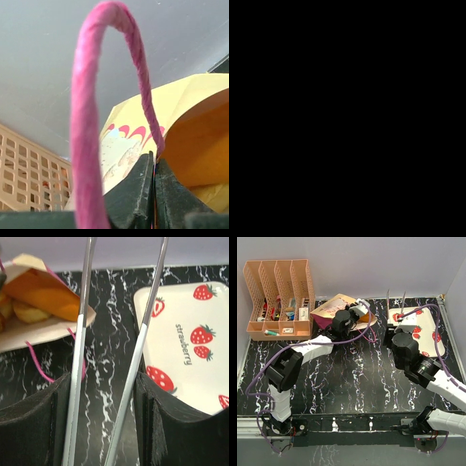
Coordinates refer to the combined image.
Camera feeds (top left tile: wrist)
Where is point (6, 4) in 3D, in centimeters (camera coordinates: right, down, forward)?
(-12.4, -12.7, 36.5)

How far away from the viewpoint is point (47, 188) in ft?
1.45

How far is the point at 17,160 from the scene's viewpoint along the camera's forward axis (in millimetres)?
426

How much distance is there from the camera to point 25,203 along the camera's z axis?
1.258 ft

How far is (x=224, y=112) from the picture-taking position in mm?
167

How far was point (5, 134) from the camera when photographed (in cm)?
44.3

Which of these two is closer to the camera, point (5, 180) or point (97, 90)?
point (5, 180)

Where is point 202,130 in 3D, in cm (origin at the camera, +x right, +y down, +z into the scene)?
(5.3, 0.9, 16.9)

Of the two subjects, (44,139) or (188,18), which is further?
(44,139)

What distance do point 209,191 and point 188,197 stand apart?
10.8 centimetres

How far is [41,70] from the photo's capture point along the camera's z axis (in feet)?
1.39

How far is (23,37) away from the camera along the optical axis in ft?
1.28

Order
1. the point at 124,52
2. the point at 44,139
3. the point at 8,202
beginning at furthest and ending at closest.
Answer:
the point at 44,139
the point at 124,52
the point at 8,202

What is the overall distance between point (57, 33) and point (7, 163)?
0.19 metres

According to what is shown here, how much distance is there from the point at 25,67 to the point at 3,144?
111 millimetres

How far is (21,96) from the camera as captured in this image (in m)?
0.44

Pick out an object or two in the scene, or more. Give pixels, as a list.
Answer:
- pink string handle (84, 132)

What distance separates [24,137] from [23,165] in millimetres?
62
